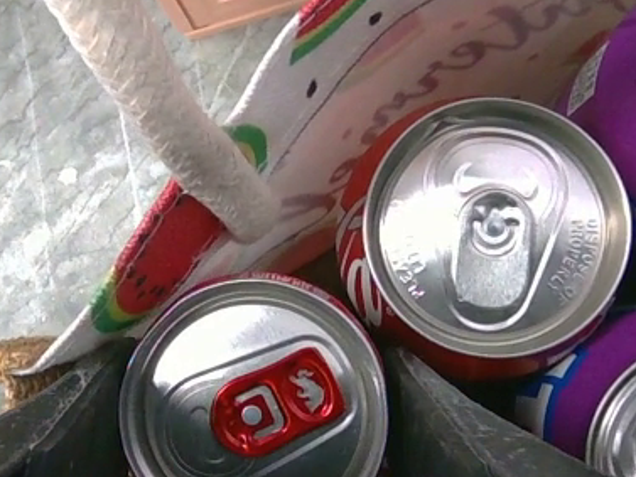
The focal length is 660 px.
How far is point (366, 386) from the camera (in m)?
0.120
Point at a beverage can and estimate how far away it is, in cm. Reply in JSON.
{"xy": [255, 405], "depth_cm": 12.3}
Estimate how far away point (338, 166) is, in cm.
16.8
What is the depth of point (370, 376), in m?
0.121
